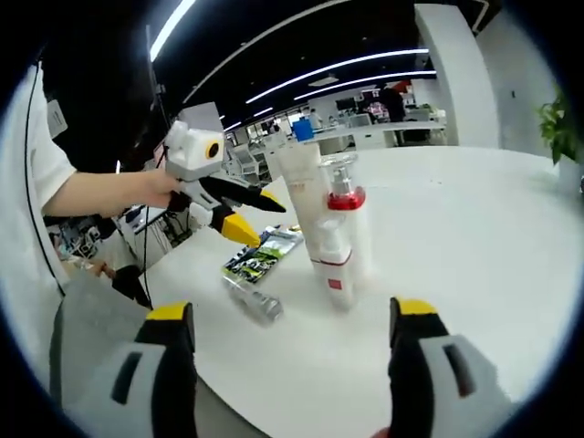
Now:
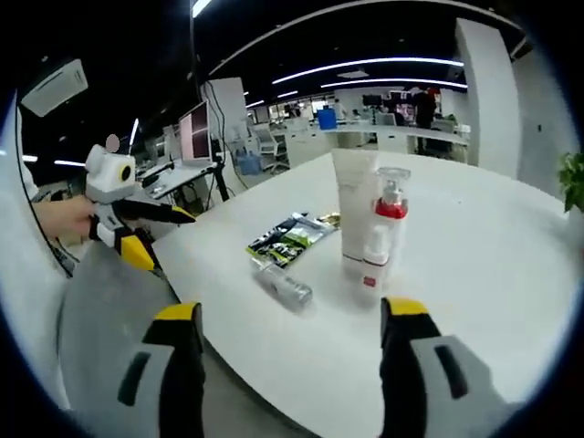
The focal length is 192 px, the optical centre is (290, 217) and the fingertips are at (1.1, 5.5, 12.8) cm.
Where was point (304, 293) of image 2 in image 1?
[272, 305]
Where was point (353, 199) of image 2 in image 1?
[304, 198]
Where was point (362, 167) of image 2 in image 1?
[306, 162]
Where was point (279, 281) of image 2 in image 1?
[248, 296]
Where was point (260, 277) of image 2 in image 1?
[232, 295]
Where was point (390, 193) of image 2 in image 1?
[339, 184]
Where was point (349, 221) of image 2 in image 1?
[306, 222]
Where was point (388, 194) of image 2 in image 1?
[337, 185]
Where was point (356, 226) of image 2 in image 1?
[311, 226]
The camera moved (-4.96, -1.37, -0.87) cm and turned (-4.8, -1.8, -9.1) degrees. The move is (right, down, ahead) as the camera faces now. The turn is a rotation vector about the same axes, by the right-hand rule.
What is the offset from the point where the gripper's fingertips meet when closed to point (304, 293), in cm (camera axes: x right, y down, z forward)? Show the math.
In image 1: (272, 305)
Lens distortion: too large to triangulate
Estimated depth ≈ 23.6 cm
Right of the camera ≈ 1.8 cm
Down from the camera ≈ 9.8 cm
From the fingertips = (right, down, depth) - fingertips = (1.8, 9.8, 23.6) - (1.1, 5.5, 12.8) = (0.7, 4.3, 10.8) cm
Between the fingers? no
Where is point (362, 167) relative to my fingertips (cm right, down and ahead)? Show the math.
In image 1: (306, 162)
Lens distortion: too large to triangulate
Estimated depth ≈ 20.2 cm
Right of the camera ≈ 8.2 cm
Down from the camera ≈ -5.7 cm
From the fingertips = (right, down, depth) - fingertips = (8.2, -5.7, 20.2) - (1.1, 5.5, 12.8) = (7.1, -11.2, 7.4) cm
Between the fingers? no
